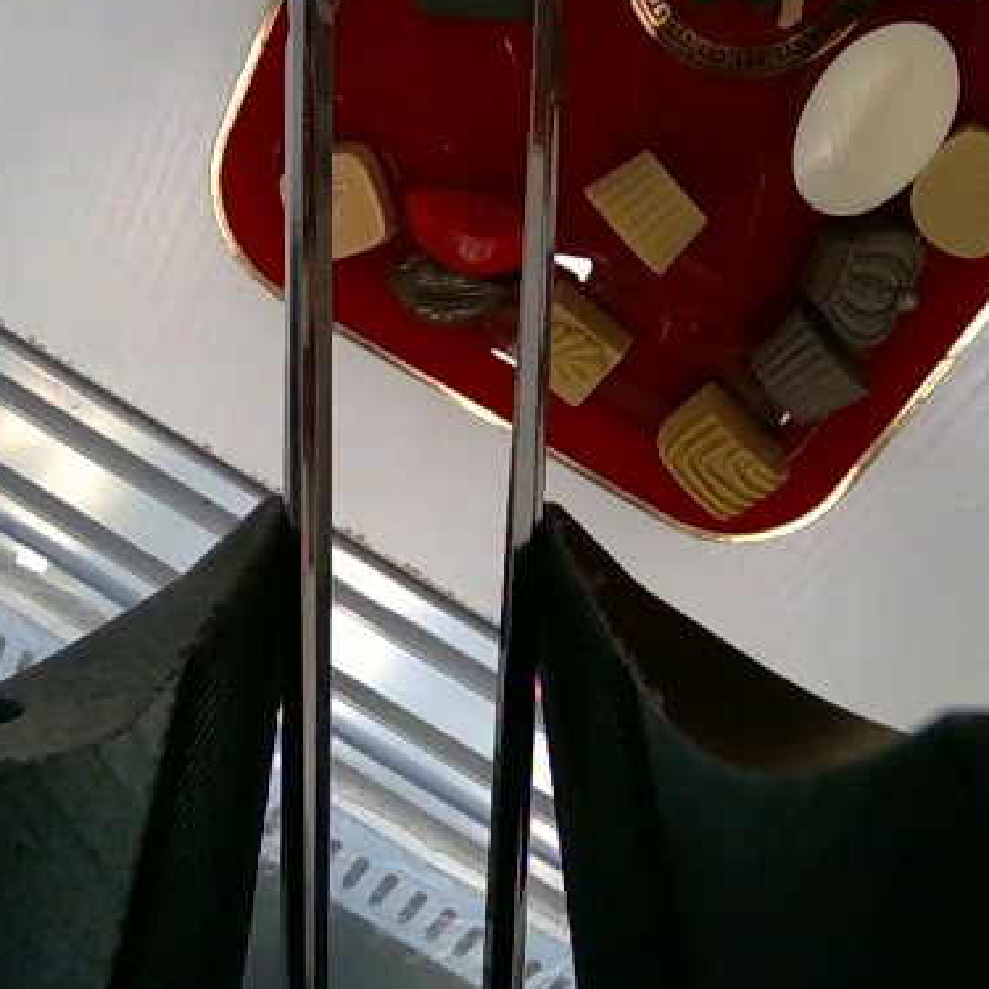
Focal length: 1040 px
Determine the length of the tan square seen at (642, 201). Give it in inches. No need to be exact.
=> roughly 1 inch
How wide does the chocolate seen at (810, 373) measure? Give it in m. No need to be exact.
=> roughly 0.02 meters
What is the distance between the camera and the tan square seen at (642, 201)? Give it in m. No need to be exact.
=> roughly 0.22 meters
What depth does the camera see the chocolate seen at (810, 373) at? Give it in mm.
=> roughly 227 millimeters
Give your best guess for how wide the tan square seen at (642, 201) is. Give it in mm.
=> roughly 16 millimeters
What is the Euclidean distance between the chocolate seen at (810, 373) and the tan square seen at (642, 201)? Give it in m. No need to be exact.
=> roughly 0.05 meters
